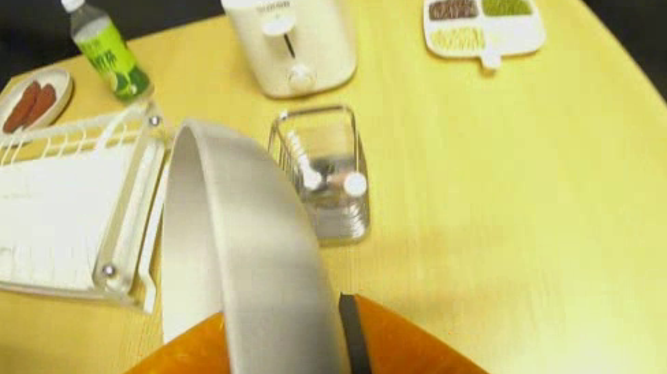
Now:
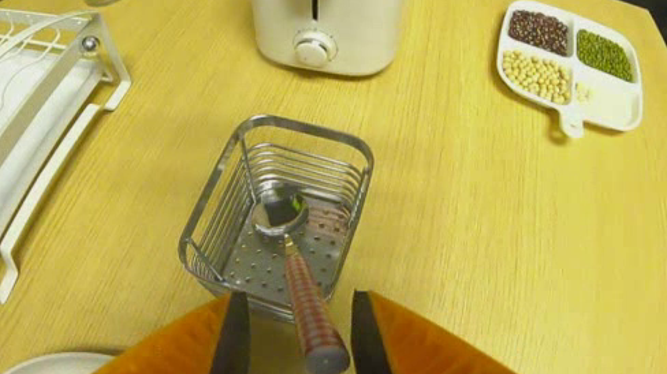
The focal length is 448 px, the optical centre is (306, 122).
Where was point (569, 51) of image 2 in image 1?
[477, 13]
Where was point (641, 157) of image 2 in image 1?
[558, 63]
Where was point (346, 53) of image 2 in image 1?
[322, 73]
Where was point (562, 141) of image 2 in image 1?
[491, 74]
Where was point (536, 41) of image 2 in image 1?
[451, 16]
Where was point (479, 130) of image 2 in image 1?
[433, 90]
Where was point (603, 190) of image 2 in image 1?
[540, 96]
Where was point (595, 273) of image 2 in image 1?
[557, 148]
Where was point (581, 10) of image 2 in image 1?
out of view
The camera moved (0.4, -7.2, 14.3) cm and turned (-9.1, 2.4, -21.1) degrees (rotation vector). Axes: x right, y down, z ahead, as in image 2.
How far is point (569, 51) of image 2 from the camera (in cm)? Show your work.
In image 1: (477, 13)
Lens distortion: too large to triangulate
Depth ≈ 36.6 cm
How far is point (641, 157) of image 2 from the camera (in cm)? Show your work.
In image 1: (558, 63)
Lens distortion: too large to triangulate
Depth ≈ 30.6 cm
